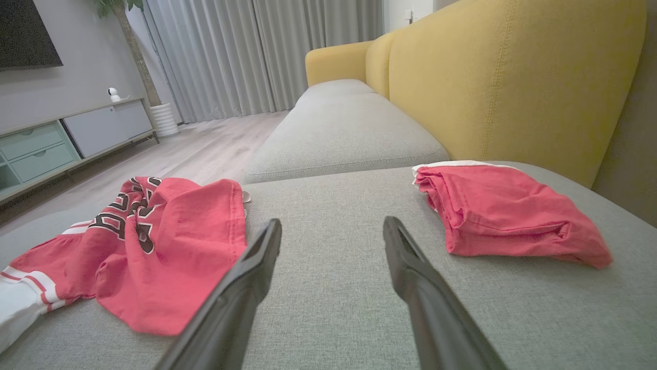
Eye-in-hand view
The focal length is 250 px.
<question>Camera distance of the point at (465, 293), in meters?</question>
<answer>It's roughly 0.208 meters from the lens.</answer>
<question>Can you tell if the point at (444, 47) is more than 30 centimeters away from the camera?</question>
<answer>Yes.</answer>
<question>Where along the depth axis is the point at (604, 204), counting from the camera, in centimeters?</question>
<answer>Looks like 31.4 centimeters.</answer>
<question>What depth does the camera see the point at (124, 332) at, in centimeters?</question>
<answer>Somewhere near 21.4 centimeters.</answer>
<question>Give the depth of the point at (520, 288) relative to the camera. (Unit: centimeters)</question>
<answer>That's 20.7 centimeters.</answer>
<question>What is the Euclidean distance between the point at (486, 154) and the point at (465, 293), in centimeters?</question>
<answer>About 46.0 centimeters.</answer>
